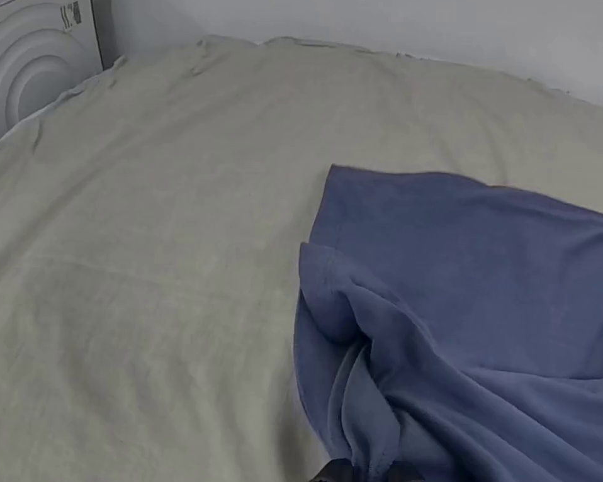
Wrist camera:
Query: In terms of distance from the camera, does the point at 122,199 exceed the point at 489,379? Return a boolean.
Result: true
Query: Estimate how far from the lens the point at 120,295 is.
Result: ~236 mm
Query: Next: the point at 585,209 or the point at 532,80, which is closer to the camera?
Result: the point at 585,209
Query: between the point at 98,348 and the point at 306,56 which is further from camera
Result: the point at 306,56
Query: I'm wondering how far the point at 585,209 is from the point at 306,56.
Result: ~620 mm
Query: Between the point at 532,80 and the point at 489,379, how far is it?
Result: ~950 mm
